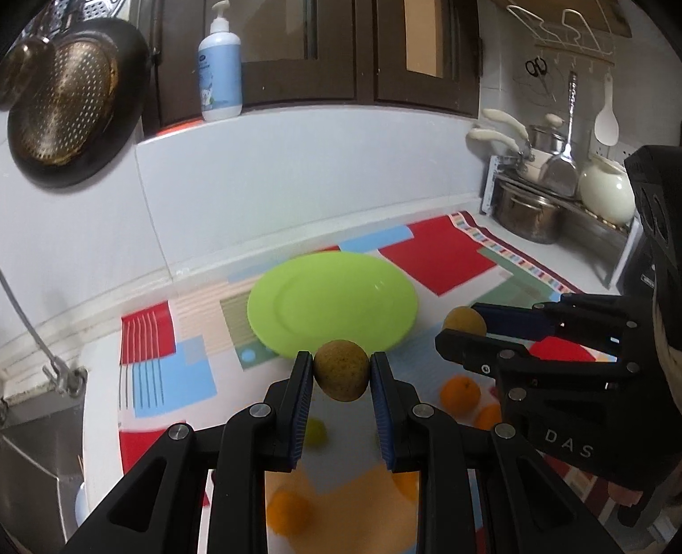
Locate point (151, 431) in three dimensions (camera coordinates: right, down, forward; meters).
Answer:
(-0.194, 0.154, 0.195)

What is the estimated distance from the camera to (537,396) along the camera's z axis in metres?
0.07

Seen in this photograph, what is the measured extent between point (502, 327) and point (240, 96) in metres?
0.40

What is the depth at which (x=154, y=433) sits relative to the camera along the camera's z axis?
0.20 metres

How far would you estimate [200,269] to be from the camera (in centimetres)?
37.0

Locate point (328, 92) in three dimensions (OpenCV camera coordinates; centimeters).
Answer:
(-2.1, -32.0, 39.7)

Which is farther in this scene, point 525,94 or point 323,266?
point 525,94

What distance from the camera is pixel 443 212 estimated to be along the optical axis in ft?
1.88

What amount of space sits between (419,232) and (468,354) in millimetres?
429

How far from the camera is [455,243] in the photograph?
0.50 meters

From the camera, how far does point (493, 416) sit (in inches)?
7.40

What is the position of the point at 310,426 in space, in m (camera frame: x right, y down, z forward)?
(-0.026, 0.124, 0.202)

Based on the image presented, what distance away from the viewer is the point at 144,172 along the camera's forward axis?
265 millimetres

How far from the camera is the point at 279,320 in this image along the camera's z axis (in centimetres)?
32.7

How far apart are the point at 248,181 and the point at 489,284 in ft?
1.31

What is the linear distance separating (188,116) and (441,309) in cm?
46.1

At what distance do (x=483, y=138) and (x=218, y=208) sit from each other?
54.7 centimetres

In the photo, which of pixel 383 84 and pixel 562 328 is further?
pixel 383 84

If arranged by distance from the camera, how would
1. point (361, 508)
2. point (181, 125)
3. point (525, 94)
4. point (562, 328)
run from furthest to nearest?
point (525, 94)
point (181, 125)
point (361, 508)
point (562, 328)

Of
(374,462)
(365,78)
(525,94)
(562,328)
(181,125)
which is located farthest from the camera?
(525,94)

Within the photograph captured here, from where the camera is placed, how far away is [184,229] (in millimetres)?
335

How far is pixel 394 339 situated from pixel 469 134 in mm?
496

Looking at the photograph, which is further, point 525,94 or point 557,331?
point 525,94
